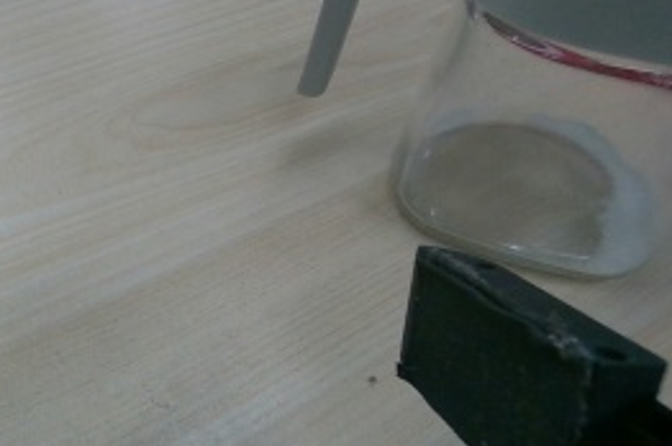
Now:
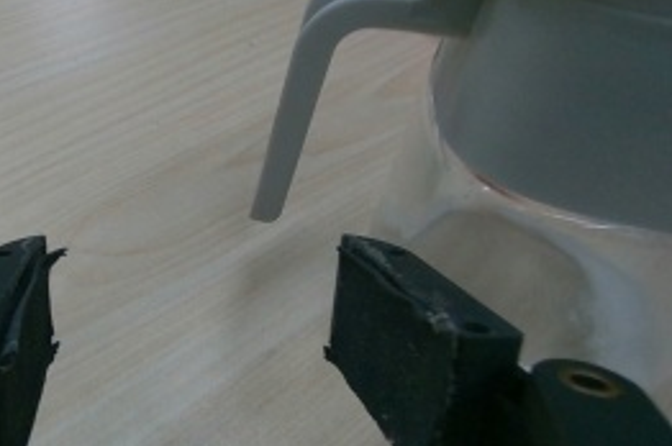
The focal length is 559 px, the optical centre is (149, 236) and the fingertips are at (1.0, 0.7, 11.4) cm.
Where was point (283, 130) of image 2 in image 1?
[333, 12]
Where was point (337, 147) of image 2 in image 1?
[387, 61]
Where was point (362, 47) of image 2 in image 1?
out of view
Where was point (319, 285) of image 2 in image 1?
[356, 164]
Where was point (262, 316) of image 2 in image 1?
[300, 182]
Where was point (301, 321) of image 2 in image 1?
[334, 190]
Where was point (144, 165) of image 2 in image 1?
[204, 63]
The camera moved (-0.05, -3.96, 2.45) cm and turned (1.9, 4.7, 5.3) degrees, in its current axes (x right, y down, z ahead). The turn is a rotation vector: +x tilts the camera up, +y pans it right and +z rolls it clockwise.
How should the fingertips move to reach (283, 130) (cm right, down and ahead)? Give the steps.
Match in image 1: (333, 12)
Lens distortion: small
With the camera's turn undone = (333, 12) rotated by (-1.9, -4.7, -5.3) degrees = (262, 24)
Shift in y = 24 - 130 = -106 px
Pixels from centre = 24 - 236 = -212 px
Depth = (focal length * move down - pixels from centre * move ahead) / shift = (559 * (-3.96) - (-212) * 2.45) / (-106) = (-2213.64 - (-519.4)) / (-106) = -1694.24 / (-106) = 16.0 cm
Right of the camera = (x - centre x) * depth / focal length = (283 - 149) * 16.0 / 559 = 3.8 cm
Down from the camera = (y - centre y) * depth / focal length = (130 - 236) * 16.0 / 559 = -3.0 cm
From the fingertips = (right, down, depth) - fingertips = (3.8, -3.0, 16.0) - (1.0, 0.7, 11.4) = (2.8, -3.7, 4.6) cm
Between the fingers? no
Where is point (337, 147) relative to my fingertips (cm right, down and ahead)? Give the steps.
Match in image 1: (387, 61)
Lens distortion: small
With the camera's turn undone = (387, 61) rotated by (-1.9, -4.7, -5.3) degrees = (317, 68)
Shift in y = 68 - 147 = -79 px
Pixels from centre = 68 - 236 = -168 px
Depth = (focal length * move down - pixels from centre * move ahead) / shift = (559 * (-3.96) - (-168) * 2.45) / (-79) = (-2213.64 - (-411.6)) / (-79) = -1802.04 / (-79) = 22.8 cm
Right of the camera = (x - centre x) * depth / focal length = (337 - 149) * 22.8 / 559 = 7.7 cm
Down from the camera = (y - centre y) * depth / focal length = (147 - 236) * 22.8 / 559 = -3.6 cm
From the fingertips = (right, down, depth) - fingertips = (7.7, -3.6, 22.8) - (1.0, 0.7, 11.4) = (6.7, -4.3, 11.4) cm
Between the fingers? no
